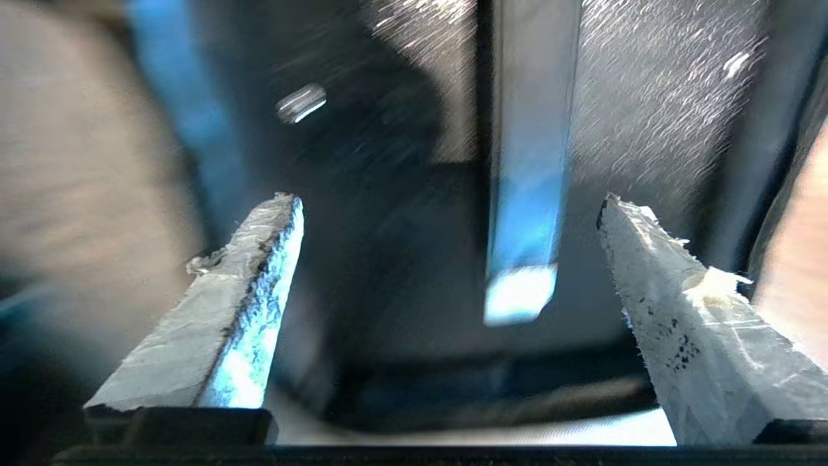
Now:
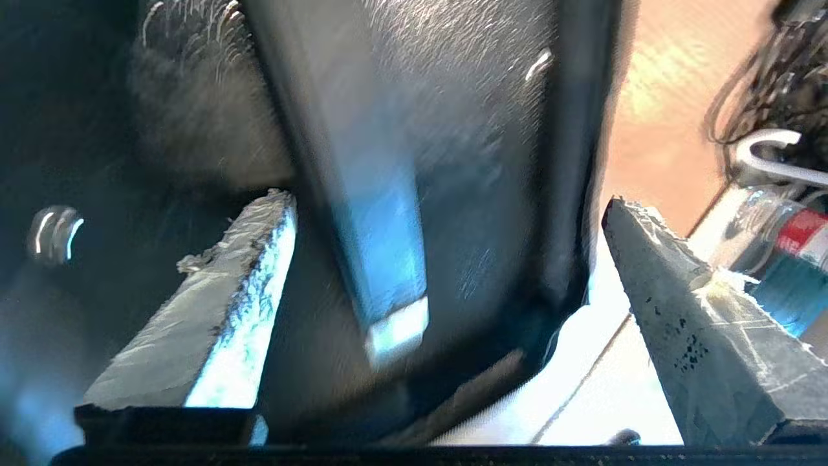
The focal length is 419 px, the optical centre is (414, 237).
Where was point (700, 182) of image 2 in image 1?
out of view
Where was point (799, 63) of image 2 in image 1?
out of view
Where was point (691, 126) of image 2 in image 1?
out of view
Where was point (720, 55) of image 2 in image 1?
out of view
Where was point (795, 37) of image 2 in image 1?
out of view
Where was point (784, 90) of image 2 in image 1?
out of view
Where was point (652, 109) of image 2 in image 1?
out of view
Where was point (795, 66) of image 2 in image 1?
out of view
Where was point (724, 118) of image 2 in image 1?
out of view
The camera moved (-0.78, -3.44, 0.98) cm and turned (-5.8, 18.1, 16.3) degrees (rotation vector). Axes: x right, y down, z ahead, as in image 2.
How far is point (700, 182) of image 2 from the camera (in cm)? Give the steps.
In image 1: out of view, so can't triangulate
Depth by eye ≈ 52.8 cm
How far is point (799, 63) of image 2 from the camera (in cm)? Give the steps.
In image 1: out of view, so can't triangulate
Depth by eye ≈ 47.7 cm
